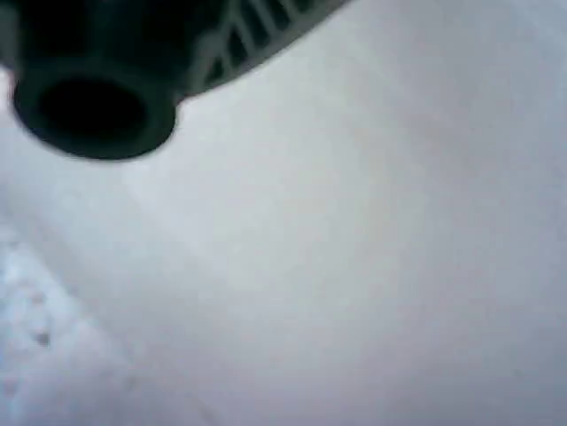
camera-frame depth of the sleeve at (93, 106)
The distance from the camera to the sleeve at (93, 106) is 7.2 in.
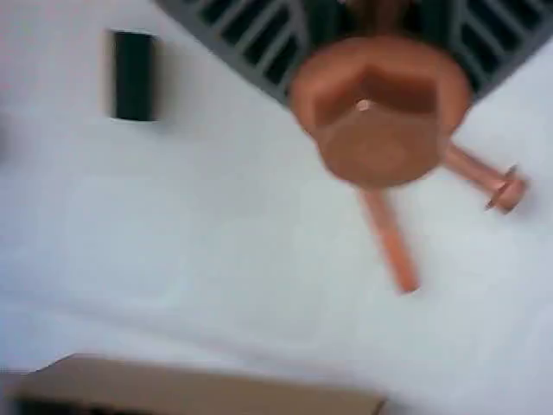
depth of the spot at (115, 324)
The distance from the camera to the spot at (115, 324) is 20.3 in.
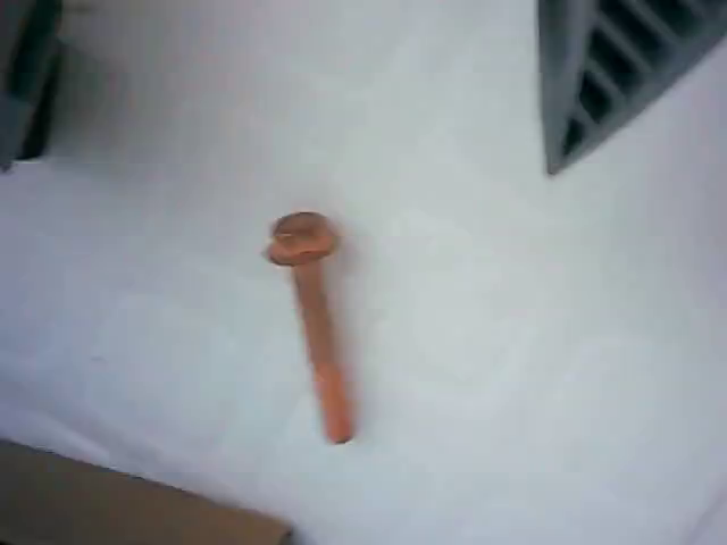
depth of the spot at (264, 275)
The distance from the camera to the spot at (264, 275) is 19.3 in.
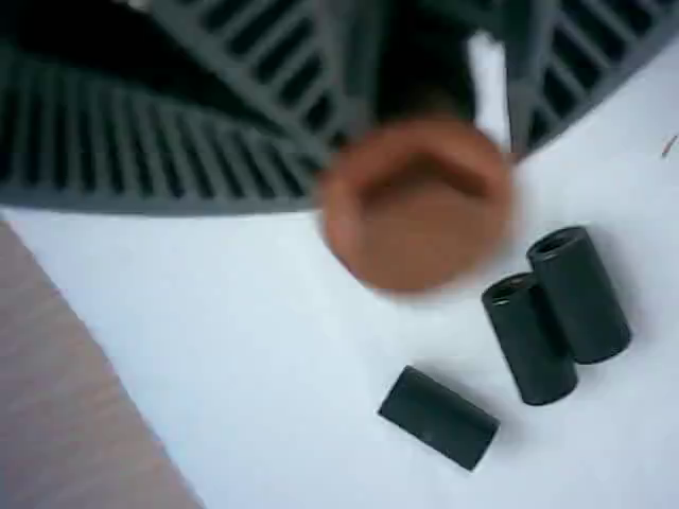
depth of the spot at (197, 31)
The distance from the camera to the spot at (197, 31) is 7.6 in.
